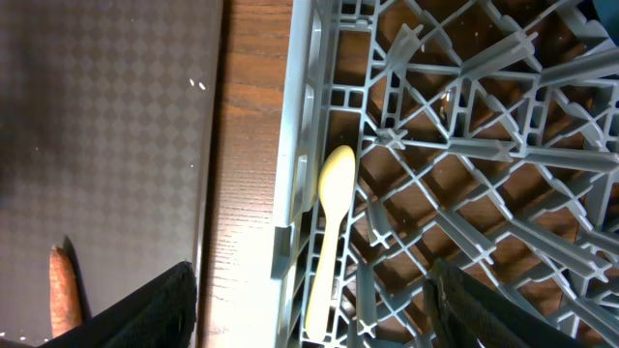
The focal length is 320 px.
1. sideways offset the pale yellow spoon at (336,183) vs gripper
Right 0.020 metres
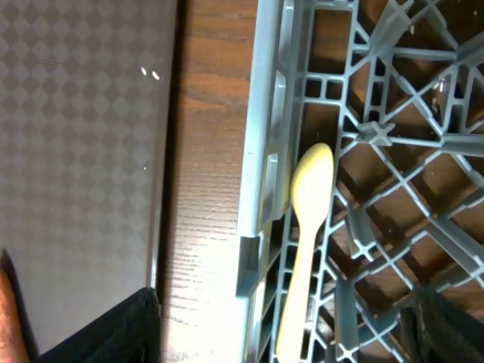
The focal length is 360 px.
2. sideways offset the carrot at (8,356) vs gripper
Left 0.227 metres
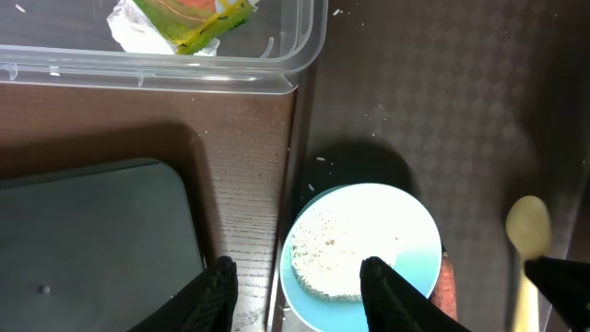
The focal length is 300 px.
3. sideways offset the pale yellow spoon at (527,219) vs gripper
Right 0.213 metres
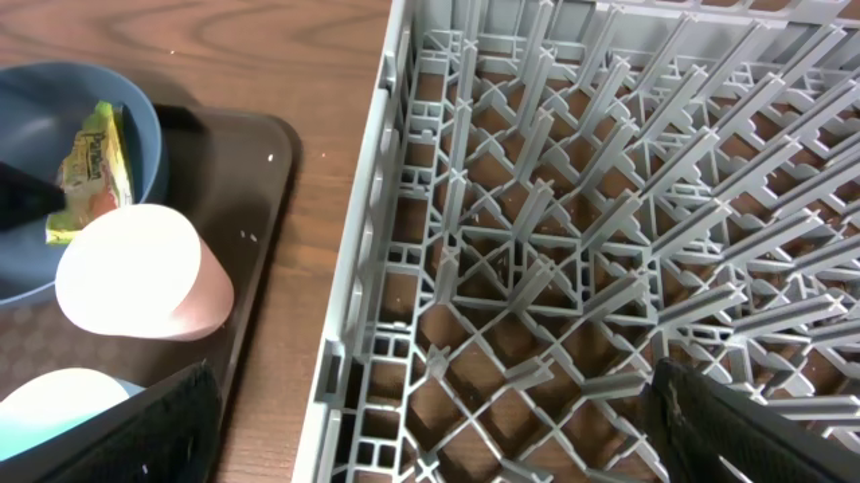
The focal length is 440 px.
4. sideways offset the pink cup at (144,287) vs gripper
Left 0.154 metres
